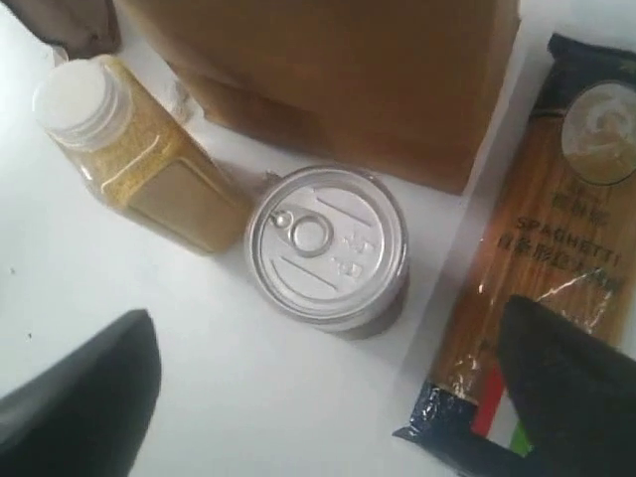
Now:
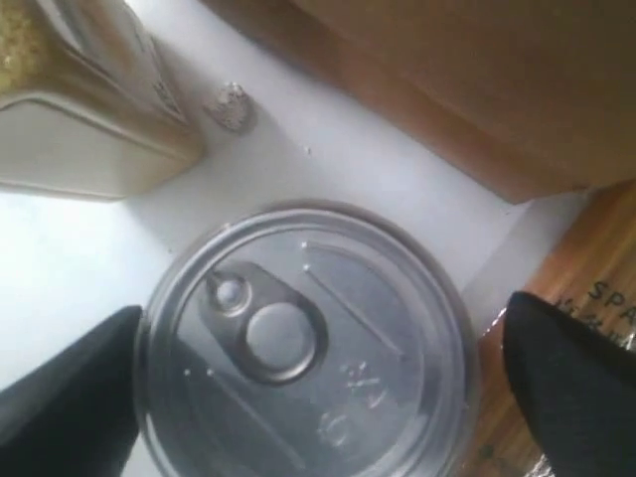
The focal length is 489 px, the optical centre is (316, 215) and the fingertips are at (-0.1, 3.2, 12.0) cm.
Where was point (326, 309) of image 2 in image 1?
[330, 215]
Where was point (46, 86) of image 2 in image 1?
[185, 154]
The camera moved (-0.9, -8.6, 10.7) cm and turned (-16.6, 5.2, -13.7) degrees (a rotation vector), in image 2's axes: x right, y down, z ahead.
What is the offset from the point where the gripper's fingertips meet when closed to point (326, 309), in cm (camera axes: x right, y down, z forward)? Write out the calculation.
In image 1: (330, 215)
Lens distortion: small
With the camera's turn undone = (330, 215) rotated by (16.6, -5.2, 13.7) degrees = (302, 69)
Parallax in y = 69 - 309 = -240 px
Pixels from centre = 69 - 215 = -146 px
Depth = (focal length * move down - pixels from centre * move ahead) / parallax = (489 * (-8.6) - (-146) * 10.7) / (-240) = (-4205.4 - (-1562.2)) / (-240) = -2643.2 / (-240) = 11.0 cm
Right of the camera = (x - centre x) * depth / focal length = (326 - 316) * 11.0 / 489 = 0.2 cm
Down from the camera = (y - centre y) * depth / focal length = (309 - 215) * 11.0 / 489 = 2.1 cm
From the fingertips = (right, down, depth) - fingertips = (0.2, 2.1, 11.0) - (-0.1, 3.2, 12.0) = (0.3, -1.1, -1.0) cm
Would closing now pinch that exact spot? maybe
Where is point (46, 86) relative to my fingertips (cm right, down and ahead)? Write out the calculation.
In image 1: (185, 154)
Lens distortion: small
With the camera's turn undone = (185, 154) rotated by (16.6, -5.2, 13.7) degrees = (160, -43)
Parallax in y = -43 - 86 = -129 px
Pixels from centre = -43 - 215 = -258 px
Depth = (focal length * move down - pixels from centre * move ahead) / parallax = (489 * (-8.6) - (-258) * 10.7) / (-129) = (-4205.4 - (-2760.6)) / (-129) = -1444.8 / (-129) = 11.2 cm
Right of the camera = (x - centre x) * depth / focal length = (46 - 316) * 11.2 / 489 = -6.2 cm
Down from the camera = (y - centre y) * depth / focal length = (86 - 215) * 11.2 / 489 = -3.0 cm
From the fingertips = (right, down, depth) - fingertips = (-6.2, -3.0, 11.2) - (-0.1, 3.2, 12.0) = (-6.1, -6.2, -0.8) cm
Would closing now pinch that exact spot? no
